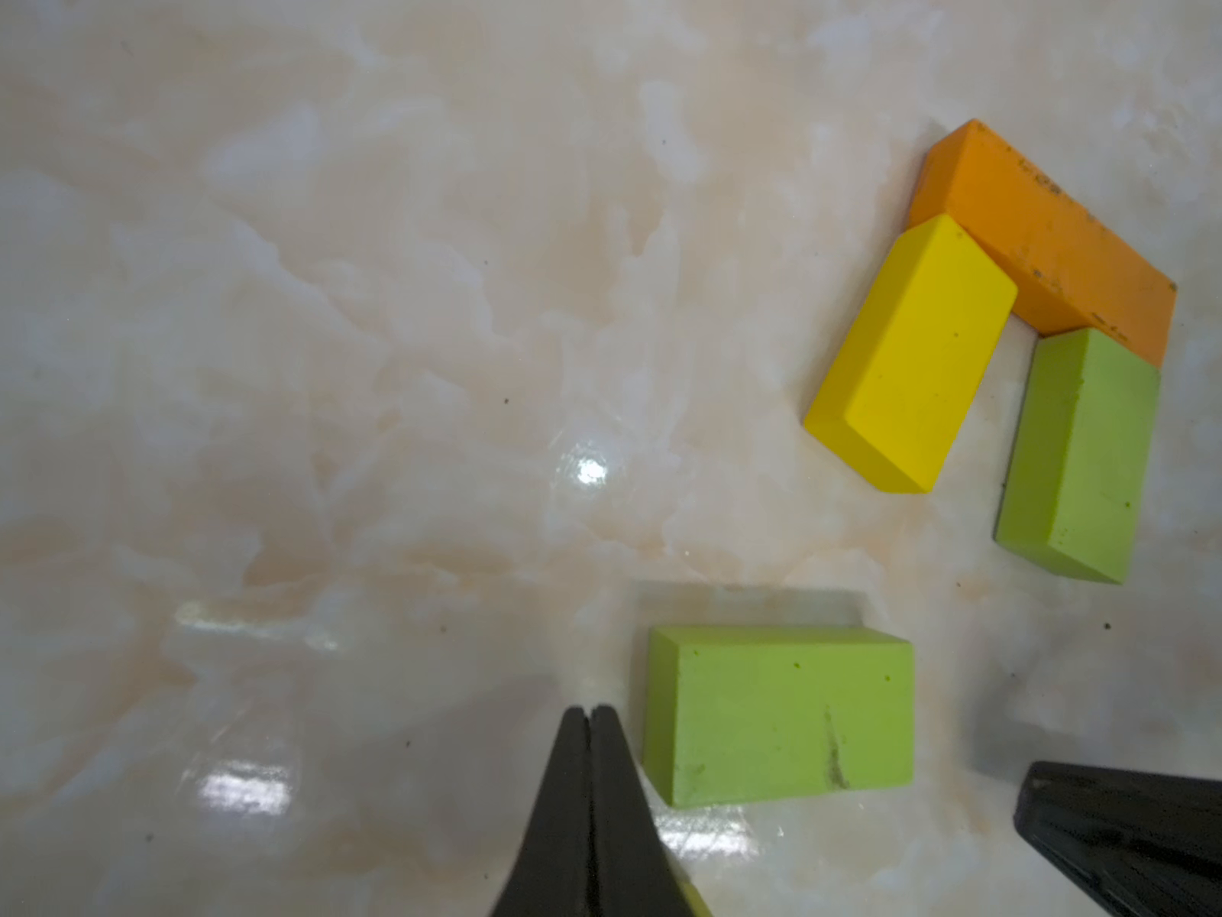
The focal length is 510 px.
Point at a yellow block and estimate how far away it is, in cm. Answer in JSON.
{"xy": [901, 383], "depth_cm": 12.0}
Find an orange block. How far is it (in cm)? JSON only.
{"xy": [1084, 281], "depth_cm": 14.1}
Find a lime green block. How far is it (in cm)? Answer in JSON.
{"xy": [1080, 456], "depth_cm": 13.5}
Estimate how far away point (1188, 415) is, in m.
0.172
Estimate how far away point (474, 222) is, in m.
0.110
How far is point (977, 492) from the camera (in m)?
0.144
